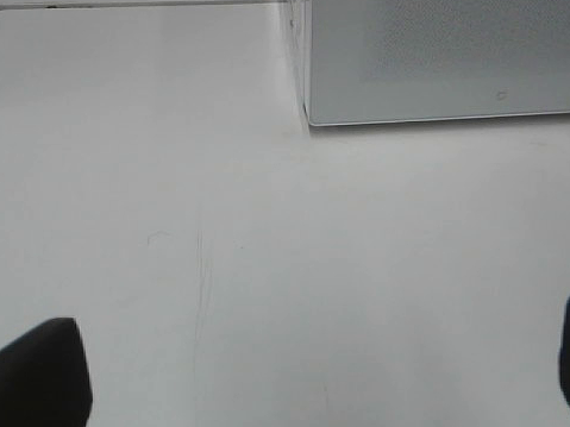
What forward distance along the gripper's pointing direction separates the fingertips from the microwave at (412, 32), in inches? Approximately 15.4 inches.
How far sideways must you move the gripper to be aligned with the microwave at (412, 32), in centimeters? 7.5 centimeters to the right.
